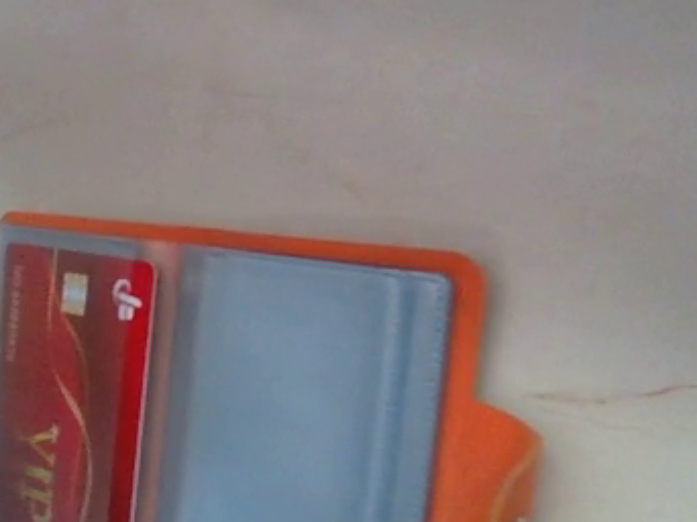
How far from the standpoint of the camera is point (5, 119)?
0.764 feet

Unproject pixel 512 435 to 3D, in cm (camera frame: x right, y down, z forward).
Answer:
(3.5, 3.7, 17.2)

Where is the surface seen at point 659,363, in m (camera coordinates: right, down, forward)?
(0.060, 0.021, 0.164)

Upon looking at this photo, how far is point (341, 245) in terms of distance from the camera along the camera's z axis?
0.190 metres

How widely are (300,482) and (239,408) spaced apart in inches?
0.90

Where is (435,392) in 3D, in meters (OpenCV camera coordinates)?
(0.019, 0.029, 0.176)

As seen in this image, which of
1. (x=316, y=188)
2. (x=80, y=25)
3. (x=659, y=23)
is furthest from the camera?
(x=80, y=25)

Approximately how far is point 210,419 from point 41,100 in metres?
0.107

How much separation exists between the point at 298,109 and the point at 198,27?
0.037 meters

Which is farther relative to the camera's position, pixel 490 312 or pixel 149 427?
pixel 149 427

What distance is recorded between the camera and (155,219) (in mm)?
211

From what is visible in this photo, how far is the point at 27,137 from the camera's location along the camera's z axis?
0.229 m

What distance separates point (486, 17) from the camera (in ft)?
0.588

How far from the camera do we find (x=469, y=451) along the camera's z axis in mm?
174

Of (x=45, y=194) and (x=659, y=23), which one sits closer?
(x=659, y=23)

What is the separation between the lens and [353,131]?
0.190 meters

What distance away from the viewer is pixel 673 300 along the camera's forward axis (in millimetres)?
163

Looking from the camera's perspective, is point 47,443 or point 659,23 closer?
point 659,23

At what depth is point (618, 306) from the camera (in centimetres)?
16.7

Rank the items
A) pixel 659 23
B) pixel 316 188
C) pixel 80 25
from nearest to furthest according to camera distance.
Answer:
pixel 659 23, pixel 316 188, pixel 80 25

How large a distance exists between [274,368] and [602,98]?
3.56 inches

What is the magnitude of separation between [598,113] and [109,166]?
124mm

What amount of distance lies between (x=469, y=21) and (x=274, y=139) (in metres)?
0.052
